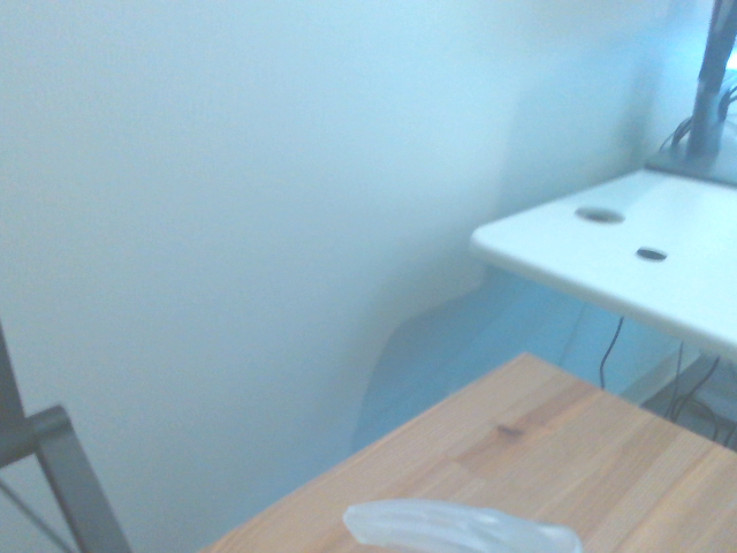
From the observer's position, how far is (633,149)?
1.222 metres

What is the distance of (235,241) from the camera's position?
0.693 metres

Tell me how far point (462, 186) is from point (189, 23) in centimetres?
44.6

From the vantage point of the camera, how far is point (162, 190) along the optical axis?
2.023 feet

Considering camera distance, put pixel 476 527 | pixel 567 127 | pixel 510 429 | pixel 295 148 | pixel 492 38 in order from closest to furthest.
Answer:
1. pixel 476 527
2. pixel 510 429
3. pixel 295 148
4. pixel 492 38
5. pixel 567 127

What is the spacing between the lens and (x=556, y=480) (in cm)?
51.4

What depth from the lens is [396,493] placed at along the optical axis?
49.3 cm

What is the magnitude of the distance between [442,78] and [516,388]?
15.26 inches

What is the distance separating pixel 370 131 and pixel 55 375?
0.400 m

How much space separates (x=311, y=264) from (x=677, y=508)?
0.438m

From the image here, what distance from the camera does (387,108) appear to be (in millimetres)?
771

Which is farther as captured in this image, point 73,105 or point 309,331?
point 309,331

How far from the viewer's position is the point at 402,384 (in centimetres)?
99.6

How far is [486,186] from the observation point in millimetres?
957

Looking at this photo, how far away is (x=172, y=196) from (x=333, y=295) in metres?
0.257

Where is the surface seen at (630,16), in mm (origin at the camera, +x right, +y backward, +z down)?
(396, -1049, -401)

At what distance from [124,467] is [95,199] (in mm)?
283

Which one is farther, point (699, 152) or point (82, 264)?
point (699, 152)

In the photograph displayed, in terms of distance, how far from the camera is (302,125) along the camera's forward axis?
2.287 ft

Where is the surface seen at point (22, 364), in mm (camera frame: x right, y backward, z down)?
(-286, -587, 67)

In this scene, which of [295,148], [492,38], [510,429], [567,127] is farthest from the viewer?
[567,127]

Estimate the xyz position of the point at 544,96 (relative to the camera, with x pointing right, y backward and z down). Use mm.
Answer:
(248, -972, -262)

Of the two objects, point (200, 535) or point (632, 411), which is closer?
point (632, 411)
